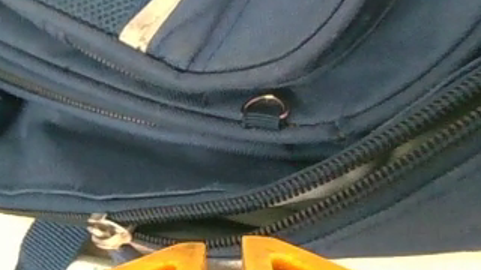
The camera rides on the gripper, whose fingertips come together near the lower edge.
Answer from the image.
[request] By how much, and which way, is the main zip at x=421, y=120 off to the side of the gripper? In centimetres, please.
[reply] right 4.0
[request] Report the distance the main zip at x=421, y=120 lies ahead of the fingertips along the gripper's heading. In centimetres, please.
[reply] 3.4
